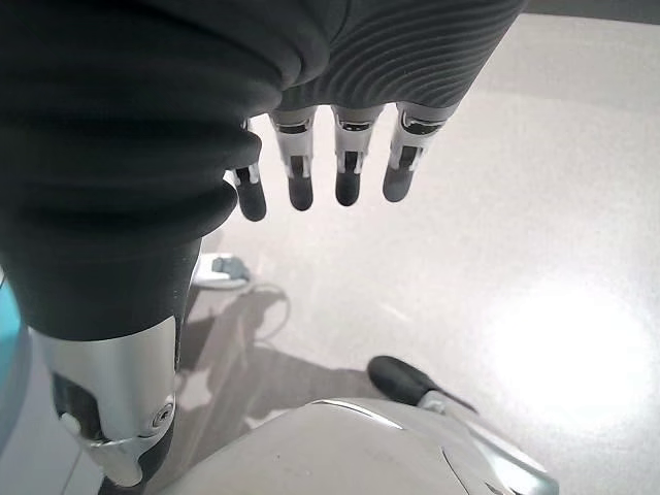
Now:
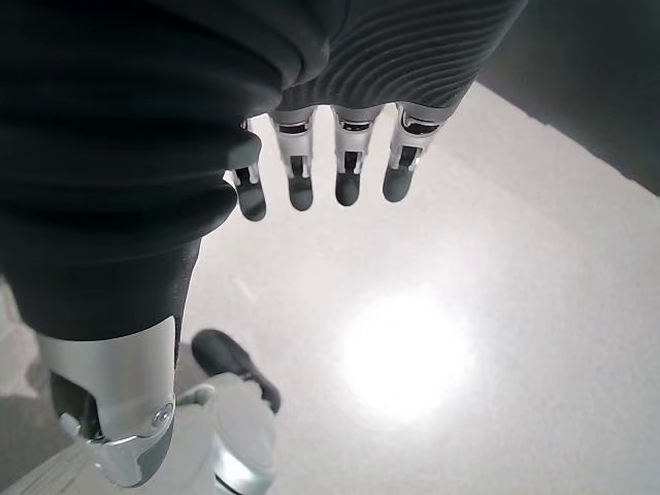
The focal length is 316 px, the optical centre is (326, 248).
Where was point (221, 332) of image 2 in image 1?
[392, 357]
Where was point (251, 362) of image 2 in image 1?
[432, 382]
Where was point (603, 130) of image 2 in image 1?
out of view
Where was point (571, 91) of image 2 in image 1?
out of view
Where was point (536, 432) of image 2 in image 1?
out of view
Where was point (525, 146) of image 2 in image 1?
out of view
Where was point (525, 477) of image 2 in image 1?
out of view
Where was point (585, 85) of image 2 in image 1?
out of view
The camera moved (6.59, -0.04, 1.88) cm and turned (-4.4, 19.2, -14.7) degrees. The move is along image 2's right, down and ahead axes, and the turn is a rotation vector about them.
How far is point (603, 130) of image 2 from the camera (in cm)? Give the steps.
In image 1: out of view, so can't triangulate
Estimated depth ≈ 69.2 cm
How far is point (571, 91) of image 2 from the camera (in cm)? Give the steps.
In image 1: out of view, so can't triangulate
Estimated depth ≈ 69.5 cm
